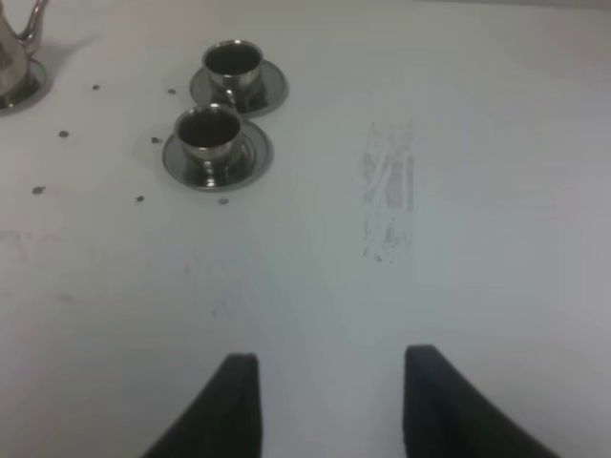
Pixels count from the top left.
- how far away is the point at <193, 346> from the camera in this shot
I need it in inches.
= 16
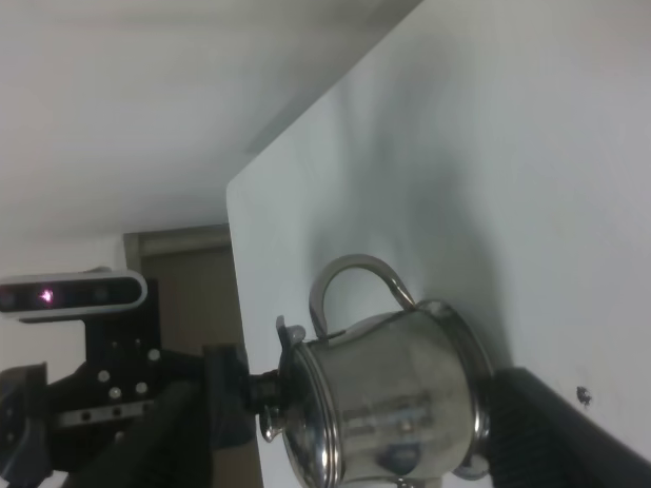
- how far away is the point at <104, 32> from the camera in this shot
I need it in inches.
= 18
